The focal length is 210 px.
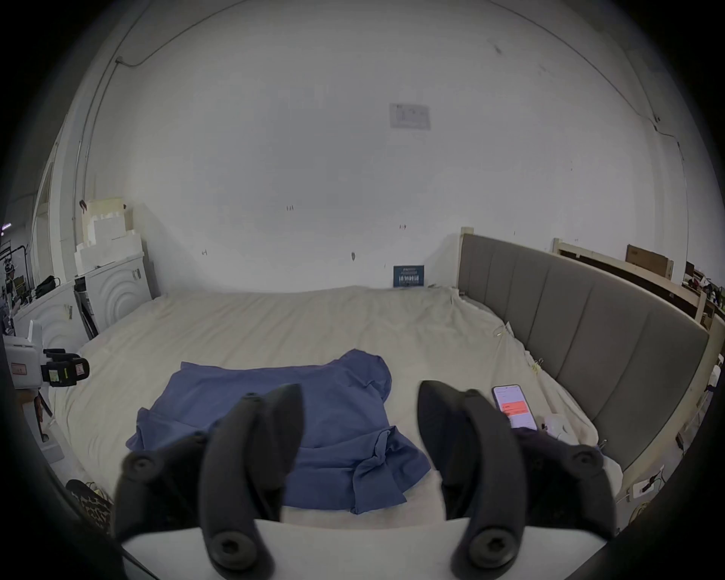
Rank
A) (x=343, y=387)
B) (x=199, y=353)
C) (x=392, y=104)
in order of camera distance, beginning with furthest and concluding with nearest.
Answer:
(x=392, y=104) → (x=199, y=353) → (x=343, y=387)

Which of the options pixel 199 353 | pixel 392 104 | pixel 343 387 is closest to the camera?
pixel 343 387

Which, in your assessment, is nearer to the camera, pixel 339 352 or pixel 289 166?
pixel 339 352

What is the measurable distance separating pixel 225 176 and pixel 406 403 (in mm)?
1417

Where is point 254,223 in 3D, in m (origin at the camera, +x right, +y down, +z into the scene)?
(-0.622, -0.384, 1.093)

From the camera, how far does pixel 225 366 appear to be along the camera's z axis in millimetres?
520

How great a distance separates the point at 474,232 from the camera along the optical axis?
111.3cm

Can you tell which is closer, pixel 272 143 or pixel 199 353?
pixel 199 353

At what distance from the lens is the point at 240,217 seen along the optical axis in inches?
42.39

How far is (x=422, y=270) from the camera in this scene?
1189 millimetres

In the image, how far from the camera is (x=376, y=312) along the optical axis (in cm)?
86.3

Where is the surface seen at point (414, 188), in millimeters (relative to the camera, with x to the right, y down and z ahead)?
(273, -545, 1043)

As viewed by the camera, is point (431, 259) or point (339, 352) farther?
point (431, 259)

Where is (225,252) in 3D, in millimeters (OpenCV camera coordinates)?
(-845, -238, 1140)

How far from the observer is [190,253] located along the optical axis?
113.6cm

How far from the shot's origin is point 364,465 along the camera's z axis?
27.7 centimetres

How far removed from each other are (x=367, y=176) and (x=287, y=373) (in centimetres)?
98.6

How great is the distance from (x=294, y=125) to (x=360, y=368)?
4.016ft

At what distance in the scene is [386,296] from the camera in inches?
40.44

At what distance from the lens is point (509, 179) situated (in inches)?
39.19

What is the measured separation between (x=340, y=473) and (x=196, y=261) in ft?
4.863

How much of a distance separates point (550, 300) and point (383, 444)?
1.731 feet

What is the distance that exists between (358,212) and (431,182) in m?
0.438
